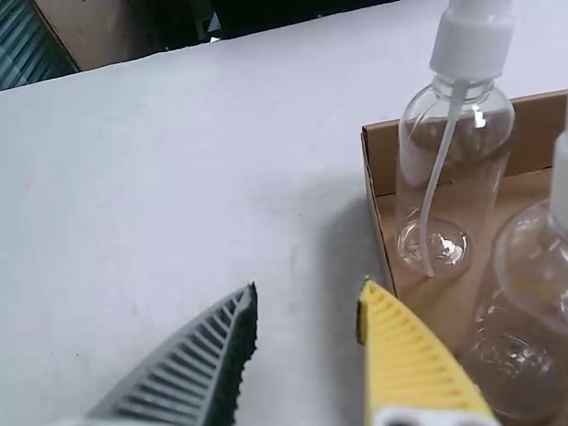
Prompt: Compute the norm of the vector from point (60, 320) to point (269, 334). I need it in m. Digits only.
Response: 0.16

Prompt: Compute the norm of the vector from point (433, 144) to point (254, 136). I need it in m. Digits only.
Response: 0.24

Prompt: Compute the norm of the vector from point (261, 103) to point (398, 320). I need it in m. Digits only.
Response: 0.36

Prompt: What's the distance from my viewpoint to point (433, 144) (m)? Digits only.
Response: 0.19

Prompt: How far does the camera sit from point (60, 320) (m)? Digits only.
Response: 0.31

